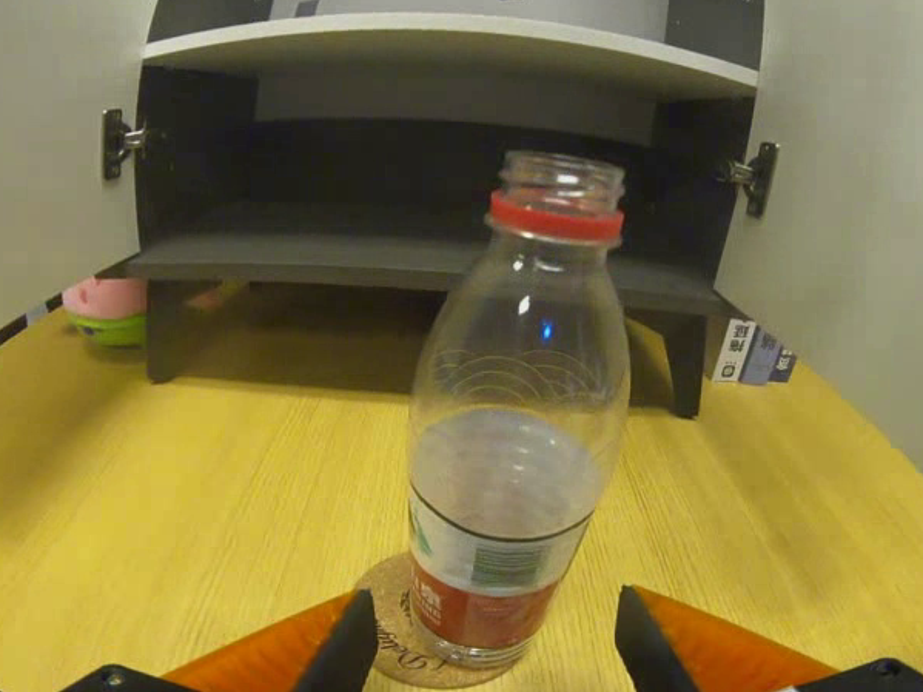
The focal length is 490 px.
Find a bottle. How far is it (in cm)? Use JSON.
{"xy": [520, 379], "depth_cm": 10.7}
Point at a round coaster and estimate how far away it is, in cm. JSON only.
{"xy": [410, 665], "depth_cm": 17.7}
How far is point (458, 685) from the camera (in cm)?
17.1
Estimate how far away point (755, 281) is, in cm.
27.4
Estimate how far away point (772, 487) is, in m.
0.315
